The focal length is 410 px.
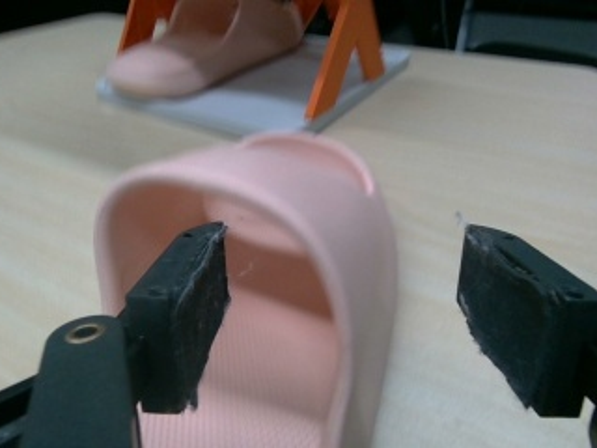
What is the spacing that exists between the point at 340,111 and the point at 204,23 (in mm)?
206

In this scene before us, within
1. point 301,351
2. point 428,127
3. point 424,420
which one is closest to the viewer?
point 424,420

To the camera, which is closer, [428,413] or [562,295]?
[562,295]

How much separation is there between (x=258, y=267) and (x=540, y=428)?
0.132 m

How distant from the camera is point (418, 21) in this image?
6.761 feet

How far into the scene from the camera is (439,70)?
442mm

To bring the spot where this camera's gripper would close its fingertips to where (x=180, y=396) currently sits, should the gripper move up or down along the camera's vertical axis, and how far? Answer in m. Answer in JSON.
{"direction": "down", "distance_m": 0.023}

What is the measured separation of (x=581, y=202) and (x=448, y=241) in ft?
0.314

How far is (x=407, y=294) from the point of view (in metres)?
0.188

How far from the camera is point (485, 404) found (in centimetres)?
14.4

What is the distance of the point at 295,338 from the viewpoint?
0.553 ft

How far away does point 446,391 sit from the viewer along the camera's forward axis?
0.489 feet

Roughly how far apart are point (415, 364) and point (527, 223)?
121 millimetres

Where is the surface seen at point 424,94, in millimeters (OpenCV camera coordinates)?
(121, -125, 387)

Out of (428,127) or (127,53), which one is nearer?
(428,127)

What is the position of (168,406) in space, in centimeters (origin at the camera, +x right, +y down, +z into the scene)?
(-2.2, 3.1, 7.0)

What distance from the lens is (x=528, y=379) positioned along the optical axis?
71 millimetres

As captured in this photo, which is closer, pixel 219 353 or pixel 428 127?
pixel 219 353

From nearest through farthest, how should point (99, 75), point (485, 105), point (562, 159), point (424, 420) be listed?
point (424, 420) < point (562, 159) < point (485, 105) < point (99, 75)

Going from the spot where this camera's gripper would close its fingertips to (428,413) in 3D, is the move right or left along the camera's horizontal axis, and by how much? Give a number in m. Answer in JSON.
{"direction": "right", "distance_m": 0.035}

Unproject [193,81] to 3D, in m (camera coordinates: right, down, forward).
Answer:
(-0.094, -0.128, 0.364)

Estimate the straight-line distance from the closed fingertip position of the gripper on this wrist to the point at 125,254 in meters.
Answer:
0.076

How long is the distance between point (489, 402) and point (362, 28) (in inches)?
11.54

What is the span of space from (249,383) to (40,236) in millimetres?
160

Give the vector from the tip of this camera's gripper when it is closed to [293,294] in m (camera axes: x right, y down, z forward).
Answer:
(-0.013, 0.026, 0.076)

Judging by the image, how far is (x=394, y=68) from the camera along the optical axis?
0.426 meters

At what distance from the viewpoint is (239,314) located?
18.0cm
